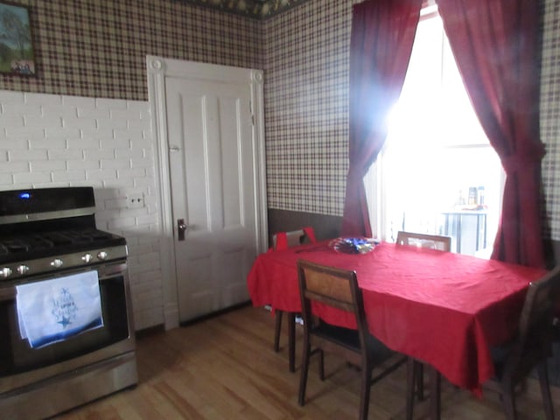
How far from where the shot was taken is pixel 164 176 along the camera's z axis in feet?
10.6

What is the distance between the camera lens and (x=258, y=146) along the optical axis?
3.84 m

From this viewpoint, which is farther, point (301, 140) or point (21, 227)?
point (301, 140)

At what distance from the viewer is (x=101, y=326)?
2.37 metres

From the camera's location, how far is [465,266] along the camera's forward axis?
7.03 ft

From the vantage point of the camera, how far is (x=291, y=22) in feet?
11.5

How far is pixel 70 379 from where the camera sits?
2.28 meters

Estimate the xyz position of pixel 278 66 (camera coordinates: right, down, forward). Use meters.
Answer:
(-0.01, -1.31, 3.69)

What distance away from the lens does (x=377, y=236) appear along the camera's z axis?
3.12 meters

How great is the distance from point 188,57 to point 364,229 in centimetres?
200

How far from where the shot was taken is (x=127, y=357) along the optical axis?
2488mm

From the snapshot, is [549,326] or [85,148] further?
[85,148]

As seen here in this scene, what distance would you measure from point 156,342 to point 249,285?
1063 millimetres

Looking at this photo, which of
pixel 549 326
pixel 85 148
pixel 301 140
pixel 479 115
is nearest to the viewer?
pixel 549 326

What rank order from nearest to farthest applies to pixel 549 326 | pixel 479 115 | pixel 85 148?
pixel 549 326 < pixel 479 115 < pixel 85 148

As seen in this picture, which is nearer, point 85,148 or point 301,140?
point 85,148

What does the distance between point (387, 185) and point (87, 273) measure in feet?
6.86

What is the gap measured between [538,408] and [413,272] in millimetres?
1023

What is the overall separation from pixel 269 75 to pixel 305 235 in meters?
1.63

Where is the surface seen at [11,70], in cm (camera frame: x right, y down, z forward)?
(-168, -87, 252)

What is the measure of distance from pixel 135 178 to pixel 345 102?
1723 millimetres

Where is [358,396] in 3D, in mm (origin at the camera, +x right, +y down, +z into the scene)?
(454, 1084, 2334)

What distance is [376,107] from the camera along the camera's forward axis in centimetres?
284
